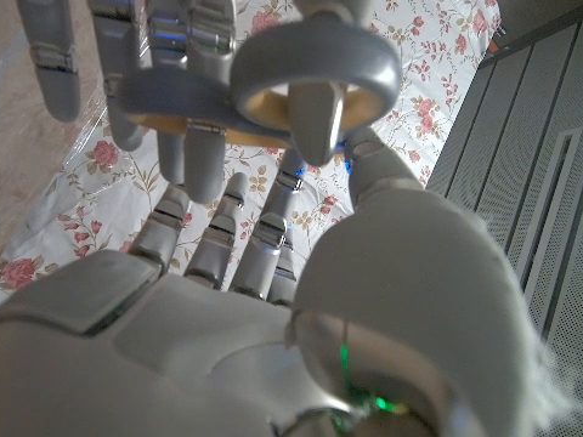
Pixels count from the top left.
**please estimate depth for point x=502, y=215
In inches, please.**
56.4 in.

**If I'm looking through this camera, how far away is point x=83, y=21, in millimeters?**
It's roughly 334 mm from the lens.

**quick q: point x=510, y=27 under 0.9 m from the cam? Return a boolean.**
false

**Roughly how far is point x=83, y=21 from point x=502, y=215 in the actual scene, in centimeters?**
I get 171.8 cm.

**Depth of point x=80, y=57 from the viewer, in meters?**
Somewhere near 0.367 m.

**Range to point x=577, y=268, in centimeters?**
Around 110.7 cm.

